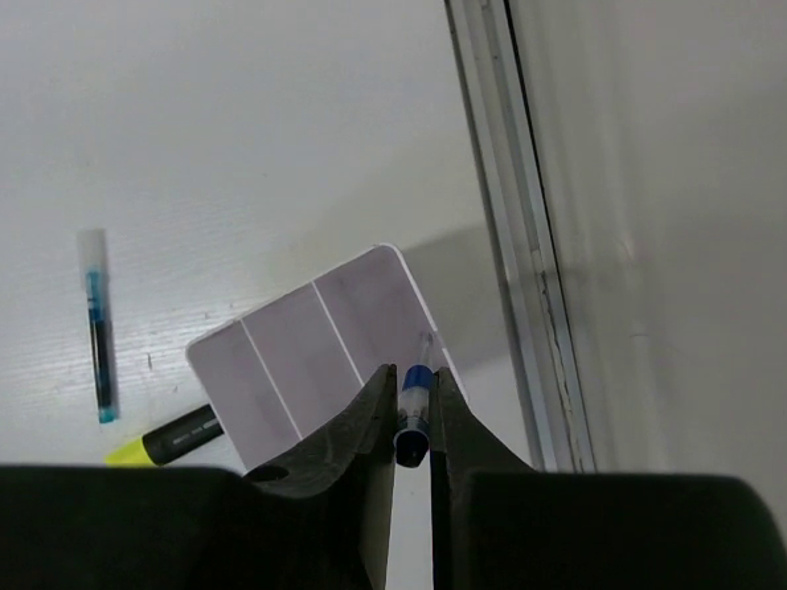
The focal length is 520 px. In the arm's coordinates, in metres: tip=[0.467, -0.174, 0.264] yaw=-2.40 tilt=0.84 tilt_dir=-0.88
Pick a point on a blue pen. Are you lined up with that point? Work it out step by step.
Blue pen: pixel (95, 328)
Spot straight below the gripper: (412, 325)
Gap right in the image ≈ -0.232 m
Gap up in the image ≈ -0.002 m
Image right, in the arm's axes = (cos(yaw), sin(yaw)) = (cos(-2.40), sin(-2.40)) = (-0.737, -0.675)
Image up, in the arm's axes = (-sin(yaw), cos(yaw)) = (0.675, -0.737)
Move = gap right * image right + gap up * image up = -0.232 * (-0.737, -0.675) + (-0.002) * (0.675, -0.737) = (0.170, 0.158) m
Goal = tip + move = (0.467, -0.174) + (0.170, 0.158) = (0.637, -0.016) m
Distance to move = sqrt(0.170^2 + 0.158^2) = 0.232 m
Lined up (within 0.02 m)? 0.232 >= 0.02, so no
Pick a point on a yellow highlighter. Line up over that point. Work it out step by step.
Yellow highlighter: pixel (165, 441)
Spot straight below the gripper: (412, 325)
Gap right in the image ≈ -0.178 m
Gap up in the image ≈ -0.082 m
Image right, in the arm's axes = (cos(yaw), sin(yaw)) = (cos(-2.40), sin(-2.40)) = (-0.737, -0.675)
Image up, in the arm's axes = (-sin(yaw), cos(yaw)) = (0.675, -0.737)
Move = gap right * image right + gap up * image up = -0.178 * (-0.737, -0.675) + (-0.082) * (0.675, -0.737) = (0.076, 0.181) m
Goal = tip + move = (0.467, -0.174) + (0.076, 0.181) = (0.543, 0.007) m
Distance to move = sqrt(0.076^2 + 0.181^2) = 0.196 m
Lined up before the move (within 0.02 m)? 0.196 >= 0.02, so no
